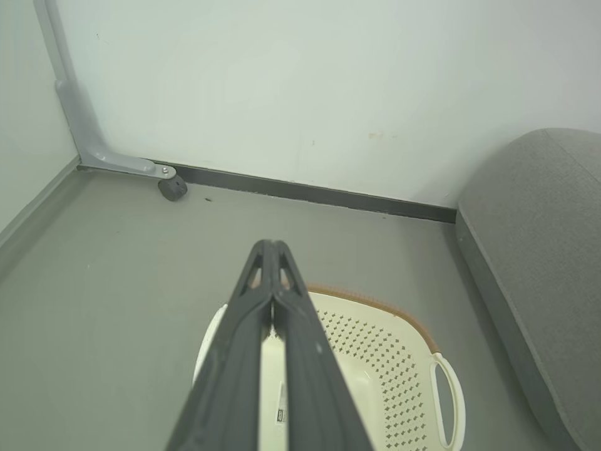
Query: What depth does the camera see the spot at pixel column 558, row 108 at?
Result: Its depth is about 66.4 cm.
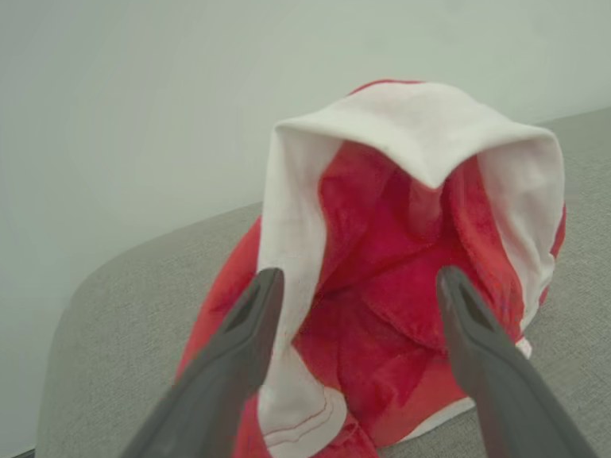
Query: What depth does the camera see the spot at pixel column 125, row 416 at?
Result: Its depth is about 19.8 cm.
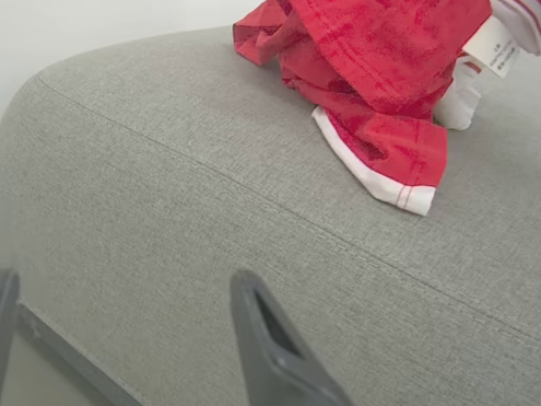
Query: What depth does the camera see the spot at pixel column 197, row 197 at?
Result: Its depth is about 38.6 cm.
